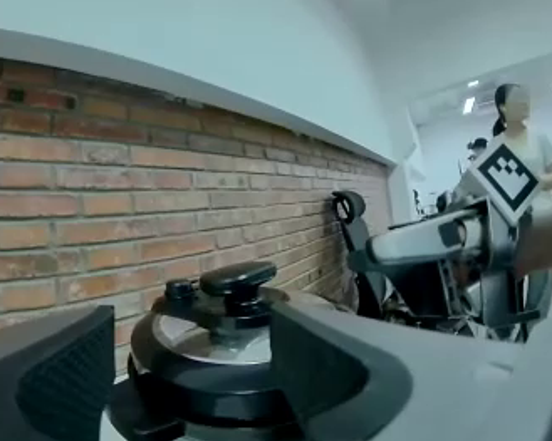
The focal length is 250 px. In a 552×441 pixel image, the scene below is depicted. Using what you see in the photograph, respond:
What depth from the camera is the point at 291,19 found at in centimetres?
103.9

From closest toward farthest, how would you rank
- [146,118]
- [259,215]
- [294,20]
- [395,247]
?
[395,247]
[146,118]
[259,215]
[294,20]

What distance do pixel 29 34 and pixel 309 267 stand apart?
3.908 ft

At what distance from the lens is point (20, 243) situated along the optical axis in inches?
12.08

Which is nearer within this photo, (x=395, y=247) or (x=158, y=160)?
(x=395, y=247)

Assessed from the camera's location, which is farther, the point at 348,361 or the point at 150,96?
the point at 150,96

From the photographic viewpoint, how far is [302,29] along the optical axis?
1129 mm

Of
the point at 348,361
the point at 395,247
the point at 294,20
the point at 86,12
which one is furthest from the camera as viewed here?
the point at 294,20

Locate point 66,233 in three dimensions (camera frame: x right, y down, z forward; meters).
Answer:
(-0.397, 0.040, 0.380)

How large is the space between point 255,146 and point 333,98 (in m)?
0.643

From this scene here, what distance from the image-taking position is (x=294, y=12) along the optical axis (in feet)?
3.595

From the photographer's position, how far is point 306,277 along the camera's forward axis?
1121mm

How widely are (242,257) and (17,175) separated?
64.6cm

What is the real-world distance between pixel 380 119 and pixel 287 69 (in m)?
1.685

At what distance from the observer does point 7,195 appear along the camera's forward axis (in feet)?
0.934

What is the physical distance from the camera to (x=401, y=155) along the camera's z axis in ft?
8.806

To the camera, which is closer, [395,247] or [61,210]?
[395,247]

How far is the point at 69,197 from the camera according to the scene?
15.20 inches

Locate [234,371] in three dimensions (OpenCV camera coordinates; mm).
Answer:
(-27, 123, 194)

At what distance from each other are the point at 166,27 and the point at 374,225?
2.029m

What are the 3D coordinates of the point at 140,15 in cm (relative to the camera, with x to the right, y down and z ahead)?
(-26.2, -44.3, 38.0)

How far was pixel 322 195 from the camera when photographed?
1331mm

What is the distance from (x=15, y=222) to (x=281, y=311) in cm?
50.2
